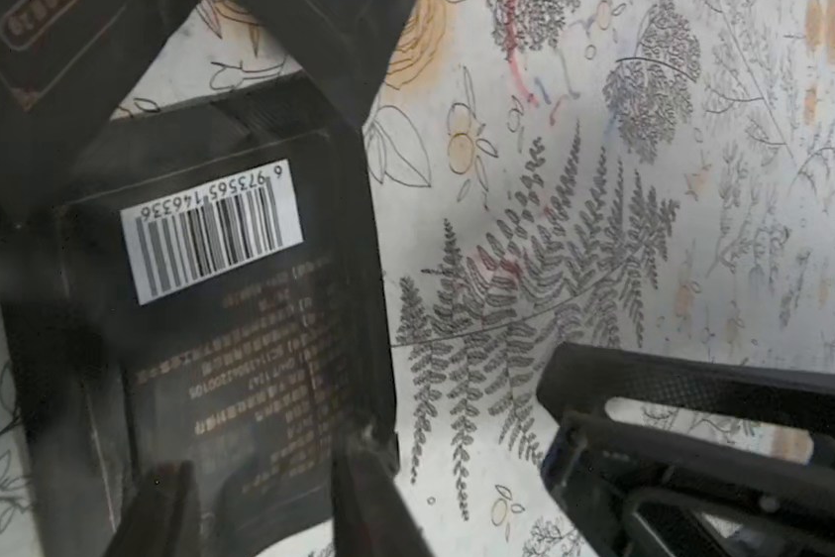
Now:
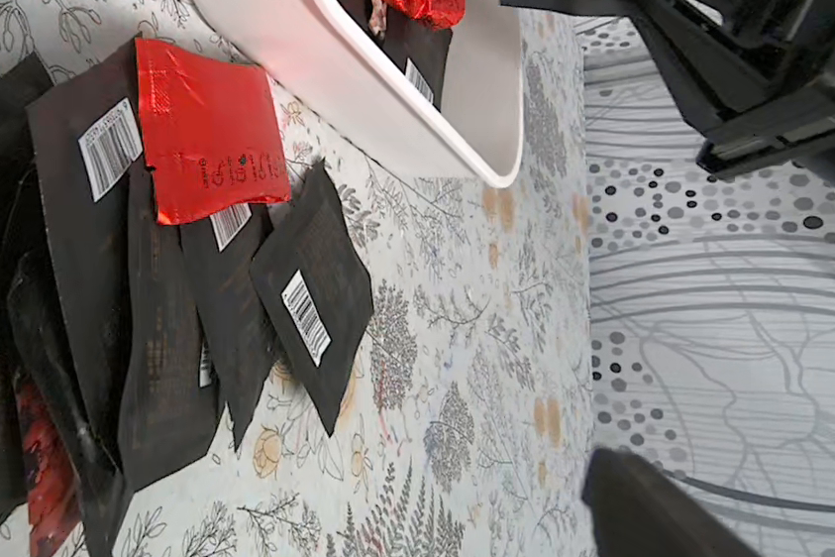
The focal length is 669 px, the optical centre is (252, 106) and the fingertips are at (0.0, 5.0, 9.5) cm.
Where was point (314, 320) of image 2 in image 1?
out of view
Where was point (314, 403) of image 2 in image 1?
[304, 64]
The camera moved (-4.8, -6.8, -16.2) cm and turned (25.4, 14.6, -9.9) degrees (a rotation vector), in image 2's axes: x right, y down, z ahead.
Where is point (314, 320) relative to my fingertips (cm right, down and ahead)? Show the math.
Same point in image 1: out of view, so can't triangulate
Depth by eye ≈ 28.6 cm
Right of the camera ≈ 2.6 cm
Down from the camera ≈ 8.6 cm
Offset = (right, down, depth) - fingertips = (2.6, 8.6, 28.6) - (0.0, 5.0, 9.5) = (2.6, 3.6, 19.1) cm
Is that point where the fingertips would close? no
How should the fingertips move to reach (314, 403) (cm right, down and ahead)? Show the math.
Same point in image 1: (304, 64)
Lens distortion: small
Corrected for the turn = (304, 64) rotated by (-25.4, -14.6, 9.9) degrees = (107, 370)
Shift in x = 107 - 314 = -207 px
Pixels from centre = 107 - 252 = -145 px
Depth = (focal length * move right - pixels from centre * move ahead) / shift = (669 * (-4.8) - (-145) * (-16.2)) / (-207) = (-3211.2 - 2349) / (-207) = -5560.2 / (-207) = 26.9 cm
Right of the camera ≈ 2.5 cm
Down from the camera ≈ 11.2 cm
Offset = (right, down, depth) - fingertips = (2.5, 11.2, 26.9) - (0.0, 5.0, 9.5) = (2.5, 6.2, 17.4) cm
Is that point where the fingertips would close? no
